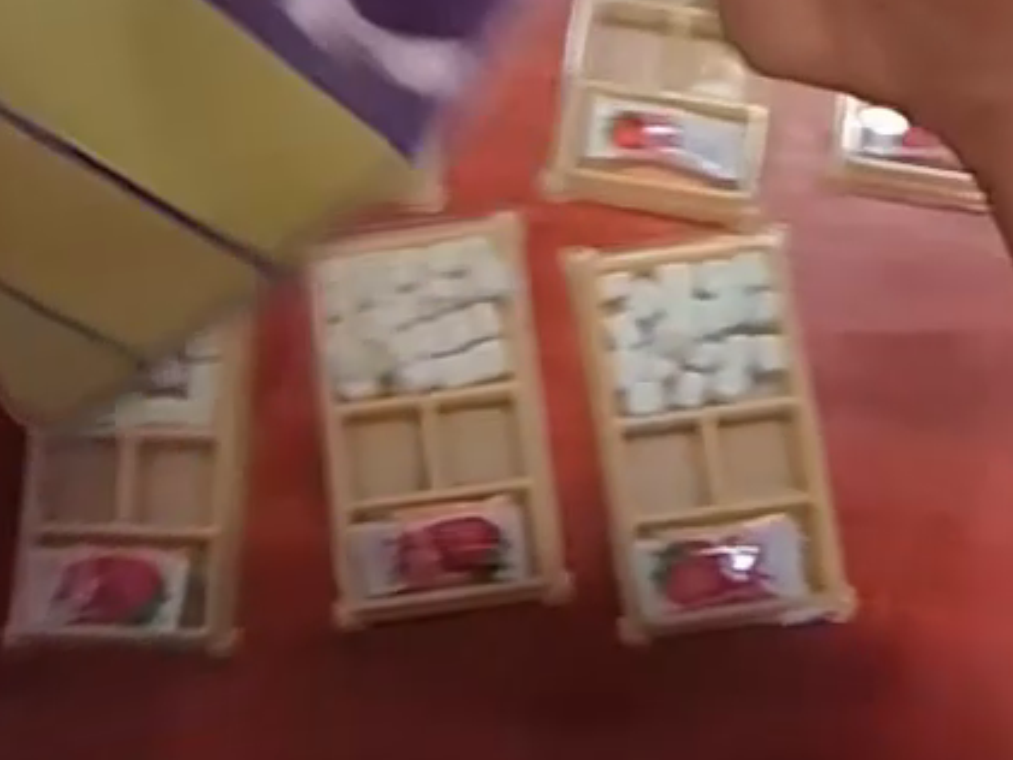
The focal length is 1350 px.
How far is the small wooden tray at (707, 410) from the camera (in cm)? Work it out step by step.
Edges: (678, 241), (739, 625)
True size ≈ 13.6 cm
Size in the image = sqrt((739 - 678)^2 + (625 - 241)^2) = 389 px
Distance from the camera = focal length * true size / size in the image = 1350 * 13.6 / 389 = 47.2 cm
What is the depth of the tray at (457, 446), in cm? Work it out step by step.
Edges: (404, 226), (454, 611)
True size ≈ 13.6 cm
Size in the image = sqrt((454 - 404)^2 + (611 - 226)^2) = 388 px
Distance from the camera = focal length * true size / size in the image = 1350 * 13.6 / 388 = 47.3 cm
